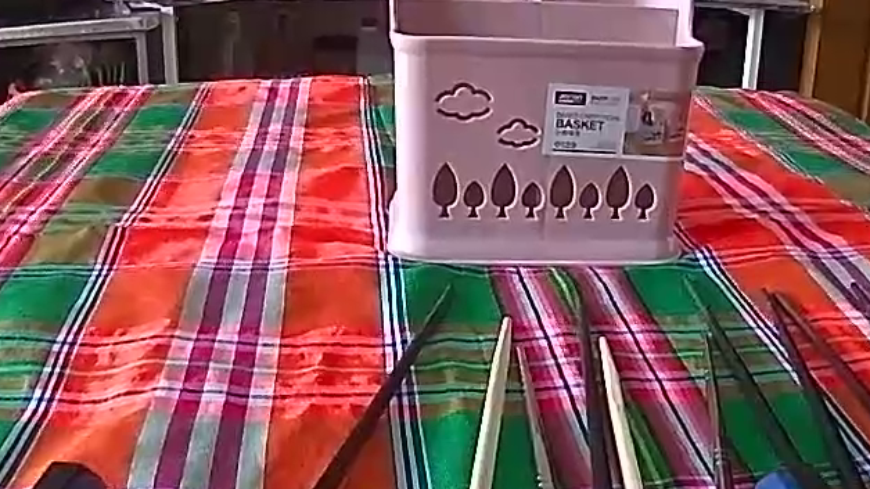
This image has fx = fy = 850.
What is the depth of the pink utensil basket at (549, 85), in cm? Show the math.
Real span ≈ 13.9 cm
Edge pixels: (396, 110), (688, 111)
Span in the image = √((688 - 396)² + (111 - 110)²) = 292 px
Distance from the camera = focal length × real span / span in the image = 850 × 13.9 / 292 = 40.5 cm
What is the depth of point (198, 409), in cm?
29.1
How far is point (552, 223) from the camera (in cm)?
41.4
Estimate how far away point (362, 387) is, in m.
0.311
